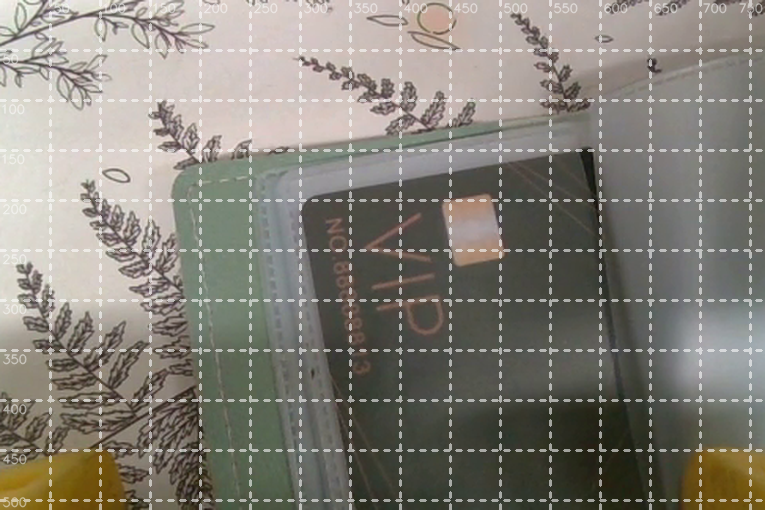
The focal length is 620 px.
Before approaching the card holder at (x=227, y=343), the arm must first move 3.1 centimeters left and 1.6 centimeters up.
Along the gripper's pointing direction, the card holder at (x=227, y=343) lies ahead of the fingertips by 1.1 centimeters.
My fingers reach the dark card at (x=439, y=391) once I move 0.2 centimeters right, 1.1 centimeters up and 0.6 centimeters forward.
